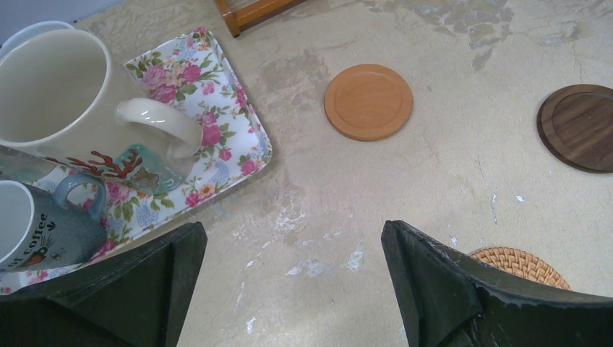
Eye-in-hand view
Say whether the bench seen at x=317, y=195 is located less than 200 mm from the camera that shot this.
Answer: Nope
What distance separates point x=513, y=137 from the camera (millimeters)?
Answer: Around 293 mm.
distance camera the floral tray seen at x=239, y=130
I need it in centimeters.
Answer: It's roughly 33.1 cm from the lens.
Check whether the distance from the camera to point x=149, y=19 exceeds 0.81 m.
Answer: Nope
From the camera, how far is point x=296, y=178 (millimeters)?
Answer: I'd say 308 mm.
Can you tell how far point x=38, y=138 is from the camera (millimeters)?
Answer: It's 226 mm away.
